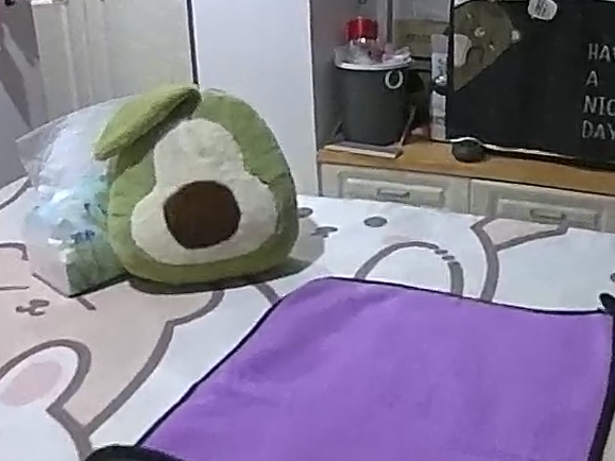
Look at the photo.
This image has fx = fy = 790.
- Which of the green avocado plush or the plastic tissue pack leaves more empty space between itself and the bottom of the image?
A) the plastic tissue pack
B) the green avocado plush
- B
- Would the plastic tissue pack be on the right or left hand side of a person looking over the camera's shoulder?
A) right
B) left
- B
- Knock the plastic tissue pack into the green avocado plush: which way does the green avocado plush go on camera, right or left?
A) left
B) right
- B
